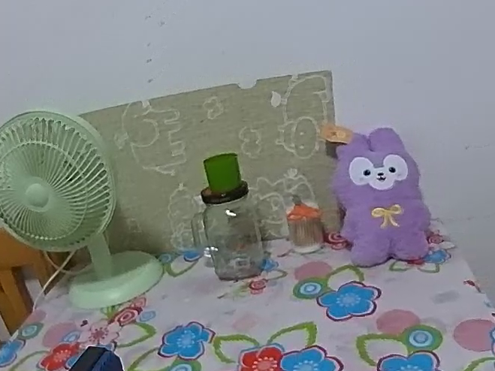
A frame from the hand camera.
Question: Pushing the purple plush toy from its right side in the image, would it travel toward the middle or the edge of the photo?
Answer: The middle

Question: If the robot finishes with the purple plush toy and moves on to the green desk fan, is its sideways motion in the image to the right or left?
Answer: Left

Question: Would cropping away the right half of the photo leave the green desk fan in it?
Answer: Yes

